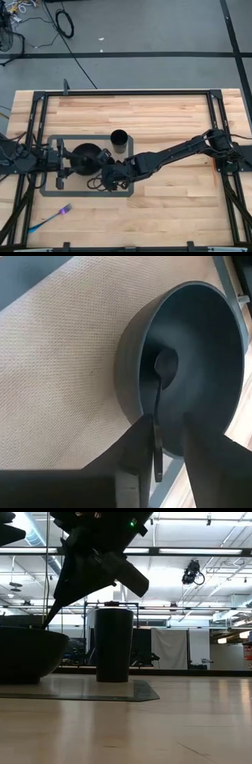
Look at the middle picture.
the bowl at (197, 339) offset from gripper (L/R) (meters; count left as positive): -0.045
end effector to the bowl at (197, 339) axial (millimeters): 156
